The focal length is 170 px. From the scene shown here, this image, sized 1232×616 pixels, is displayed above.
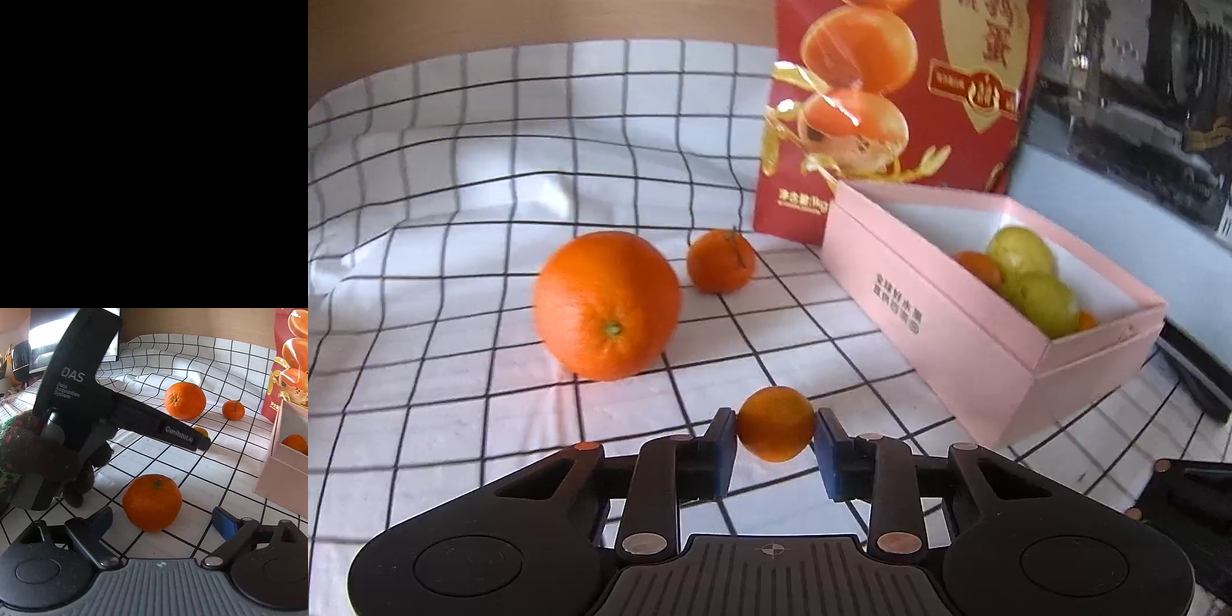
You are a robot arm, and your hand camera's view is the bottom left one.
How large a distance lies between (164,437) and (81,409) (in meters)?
0.062

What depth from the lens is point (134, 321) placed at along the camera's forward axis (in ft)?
1.471

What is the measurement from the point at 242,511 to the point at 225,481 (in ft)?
0.145

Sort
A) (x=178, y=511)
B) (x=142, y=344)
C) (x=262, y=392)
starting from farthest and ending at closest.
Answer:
(x=142, y=344)
(x=262, y=392)
(x=178, y=511)

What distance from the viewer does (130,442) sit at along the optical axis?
259mm

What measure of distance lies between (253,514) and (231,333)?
1.413ft

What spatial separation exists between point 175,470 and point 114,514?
0.291 ft

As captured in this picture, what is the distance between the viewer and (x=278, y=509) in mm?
155

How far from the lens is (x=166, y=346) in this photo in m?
0.451

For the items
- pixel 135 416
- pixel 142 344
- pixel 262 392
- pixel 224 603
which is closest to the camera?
pixel 224 603

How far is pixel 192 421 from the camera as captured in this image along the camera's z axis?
310mm

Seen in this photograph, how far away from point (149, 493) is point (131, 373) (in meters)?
0.458

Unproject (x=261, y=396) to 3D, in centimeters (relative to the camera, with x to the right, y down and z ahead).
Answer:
(25.5, -15.9, 34.6)

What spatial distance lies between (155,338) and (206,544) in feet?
1.816

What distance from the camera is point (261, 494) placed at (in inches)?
6.69

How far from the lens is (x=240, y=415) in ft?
0.988

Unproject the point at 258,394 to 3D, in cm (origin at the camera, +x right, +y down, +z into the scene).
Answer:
(25.1, -16.7, 34.9)

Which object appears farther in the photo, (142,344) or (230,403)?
(142,344)

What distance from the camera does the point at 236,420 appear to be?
0.310 meters

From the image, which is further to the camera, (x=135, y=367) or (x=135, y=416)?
(x=135, y=367)

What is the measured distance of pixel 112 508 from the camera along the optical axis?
16.9 cm

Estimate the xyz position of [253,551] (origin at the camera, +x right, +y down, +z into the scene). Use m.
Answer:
(0.038, 0.035, 0.054)

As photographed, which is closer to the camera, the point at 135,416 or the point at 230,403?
the point at 135,416
